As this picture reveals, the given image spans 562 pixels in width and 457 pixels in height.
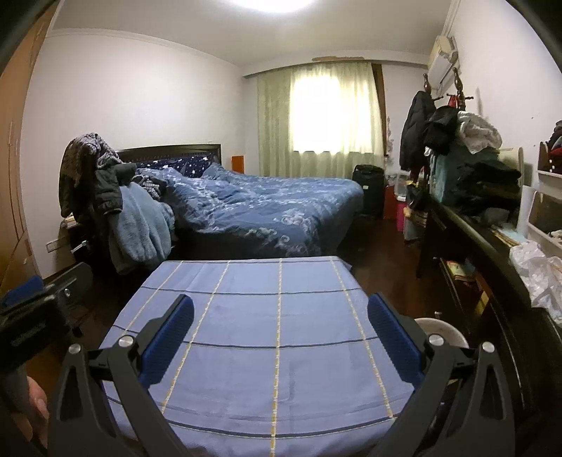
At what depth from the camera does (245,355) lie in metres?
0.315

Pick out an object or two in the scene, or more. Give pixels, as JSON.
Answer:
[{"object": "round white bin", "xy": [444, 332]}, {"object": "dark cluttered dresser", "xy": [485, 225]}]

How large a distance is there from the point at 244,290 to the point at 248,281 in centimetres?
4.4

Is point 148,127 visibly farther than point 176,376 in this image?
Yes

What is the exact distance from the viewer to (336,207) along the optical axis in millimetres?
1130

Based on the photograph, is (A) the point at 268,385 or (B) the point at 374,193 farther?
(B) the point at 374,193

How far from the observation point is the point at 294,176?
348.5 centimetres

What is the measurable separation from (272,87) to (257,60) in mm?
596

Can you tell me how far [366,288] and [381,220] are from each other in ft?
5.849

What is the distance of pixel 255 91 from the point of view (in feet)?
10.649

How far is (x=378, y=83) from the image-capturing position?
2.417 m

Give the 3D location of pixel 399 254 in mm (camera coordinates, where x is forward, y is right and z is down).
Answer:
(1801, 1104, 193)

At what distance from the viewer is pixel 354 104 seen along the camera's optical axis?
2.677 m

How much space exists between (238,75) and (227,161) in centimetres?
169.3

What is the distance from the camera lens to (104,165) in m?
0.622

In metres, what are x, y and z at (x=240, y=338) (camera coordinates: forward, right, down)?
(0.353, -0.075, 0.189)

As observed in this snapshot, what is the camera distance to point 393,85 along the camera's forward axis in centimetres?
233.2

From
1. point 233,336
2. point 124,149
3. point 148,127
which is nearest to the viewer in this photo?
point 233,336
